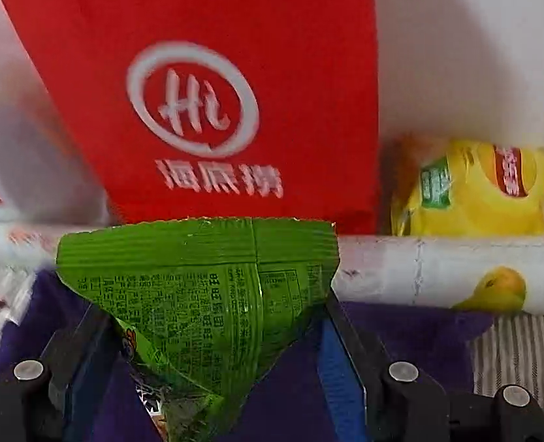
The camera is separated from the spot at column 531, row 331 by 25.6cm.
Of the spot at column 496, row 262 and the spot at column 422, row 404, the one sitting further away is the spot at column 496, row 262.
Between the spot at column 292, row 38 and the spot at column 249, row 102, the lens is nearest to the spot at column 292, row 38.
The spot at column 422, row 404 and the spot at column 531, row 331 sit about 26.1cm from each other.
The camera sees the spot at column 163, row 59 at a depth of 21.1cm.
